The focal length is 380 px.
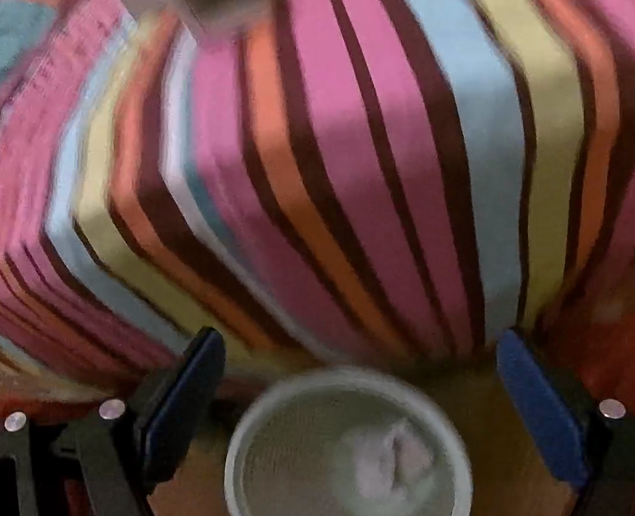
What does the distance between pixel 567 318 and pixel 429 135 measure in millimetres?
312

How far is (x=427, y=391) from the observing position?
544mm

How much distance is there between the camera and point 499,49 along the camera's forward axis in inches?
5.91

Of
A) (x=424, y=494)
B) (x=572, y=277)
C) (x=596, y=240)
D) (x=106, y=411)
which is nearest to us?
(x=106, y=411)

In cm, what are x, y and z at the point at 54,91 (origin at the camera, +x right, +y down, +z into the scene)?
(-31.1, -17.9, 32.8)

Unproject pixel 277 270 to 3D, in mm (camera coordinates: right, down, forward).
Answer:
(-25, 8, 233)

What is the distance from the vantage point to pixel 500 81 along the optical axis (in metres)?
0.148

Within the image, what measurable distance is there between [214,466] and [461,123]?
0.679 m

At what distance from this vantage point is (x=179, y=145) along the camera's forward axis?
0.636ft

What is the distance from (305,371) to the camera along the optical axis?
1.281ft

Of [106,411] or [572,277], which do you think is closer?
[106,411]

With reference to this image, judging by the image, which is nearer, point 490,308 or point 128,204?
point 128,204

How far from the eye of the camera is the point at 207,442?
0.623 m

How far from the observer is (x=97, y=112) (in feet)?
0.798

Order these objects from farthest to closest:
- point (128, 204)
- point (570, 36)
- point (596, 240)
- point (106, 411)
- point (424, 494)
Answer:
point (424, 494) > point (596, 240) > point (128, 204) > point (570, 36) > point (106, 411)

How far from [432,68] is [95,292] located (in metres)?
0.268

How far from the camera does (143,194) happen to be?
197mm

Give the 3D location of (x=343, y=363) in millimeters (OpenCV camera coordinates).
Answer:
(24, 104, 365)

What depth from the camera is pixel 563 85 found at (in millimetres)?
141

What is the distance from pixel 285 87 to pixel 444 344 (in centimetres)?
29.1

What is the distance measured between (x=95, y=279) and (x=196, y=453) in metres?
0.522

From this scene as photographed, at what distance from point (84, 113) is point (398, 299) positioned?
0.953 ft

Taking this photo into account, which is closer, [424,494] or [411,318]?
[411,318]
